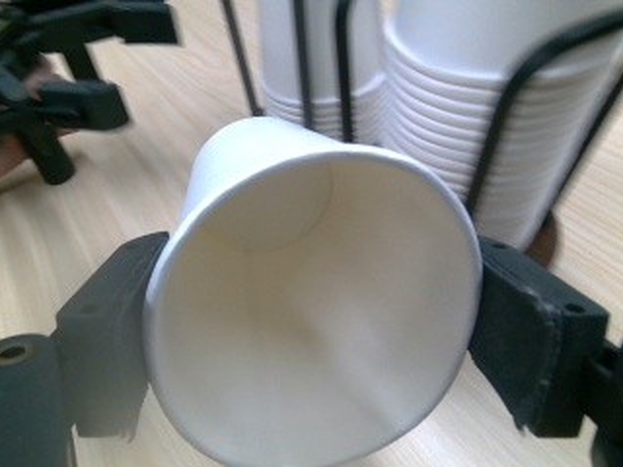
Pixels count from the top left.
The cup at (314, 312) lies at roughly one hundred twenty-five millimetres from the camera.
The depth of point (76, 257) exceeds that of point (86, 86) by sixty-two millimetres.
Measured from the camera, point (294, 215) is one hundred fifty-eight millimetres away.
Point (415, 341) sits ninety-seven millimetres from the camera.
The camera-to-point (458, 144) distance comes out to one hundred fifty millimetres.
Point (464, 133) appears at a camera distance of one hundred forty-six millimetres.
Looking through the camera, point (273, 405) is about ninety-one millimetres away.
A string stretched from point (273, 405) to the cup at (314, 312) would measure thirty-eight millimetres.
